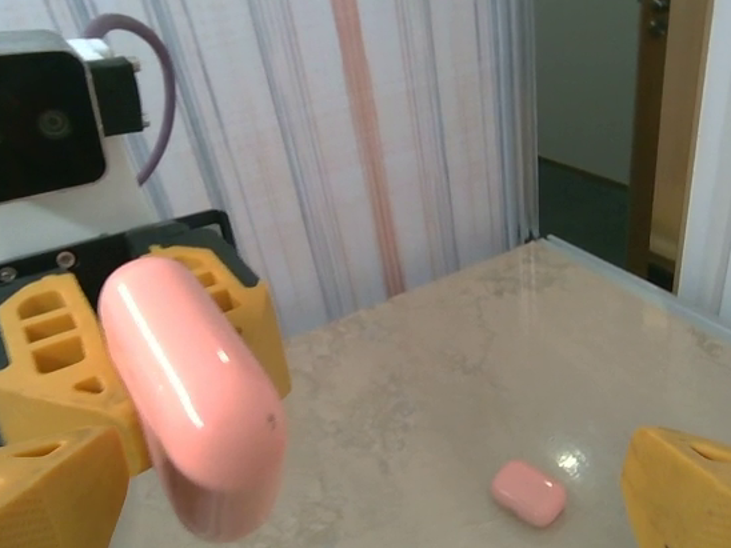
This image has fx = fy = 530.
How far away does the marble tabletop at (452,386) sit from the point where this was shot? No need to be exact. Reply in plain English. It's roughly 61 cm from the lens.
Report the depth value at the point at (331,447). No need to be exact. Reply in plain English. Looks like 56 cm.
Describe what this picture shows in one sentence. Yellow robot gripper fingers hold a glossy pink rounded object above a beige marbled surface, where a similar pink object lies near another yellow gripper part.
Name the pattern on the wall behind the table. Vertical stripes
Give me the depth of the point at (559,140). No need to be exact. Reply in plain English. Approximately 318 cm.
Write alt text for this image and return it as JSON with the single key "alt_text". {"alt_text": "A robot gripper with yellow fingers holding a shiny pink rounded object over a marbled table, with another pink object lying on the table."}
From where this photo was taken, how far away is the held case at (195,399)? No need to be exact. Reply in plain English. Looks like 9 cm.
